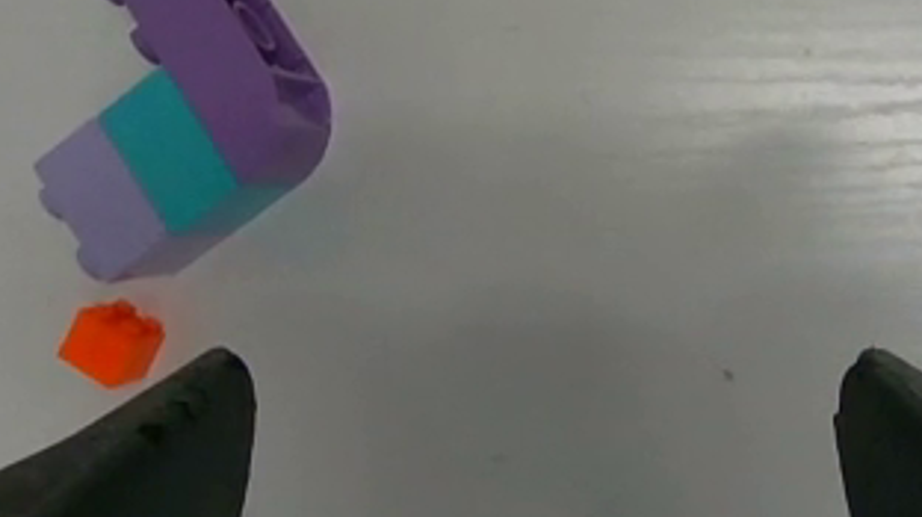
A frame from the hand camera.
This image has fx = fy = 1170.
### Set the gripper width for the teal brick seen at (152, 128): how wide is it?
~1.8 cm.

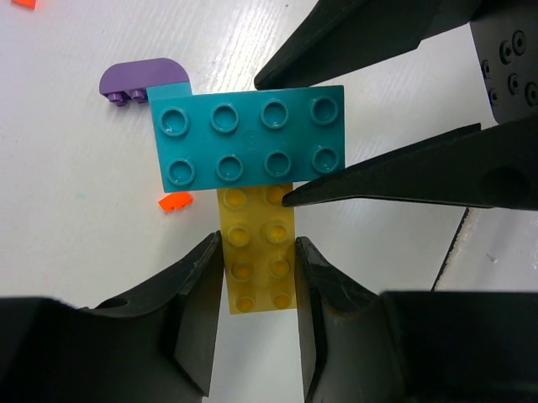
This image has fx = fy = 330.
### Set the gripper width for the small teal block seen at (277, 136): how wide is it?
~3.0 cm.

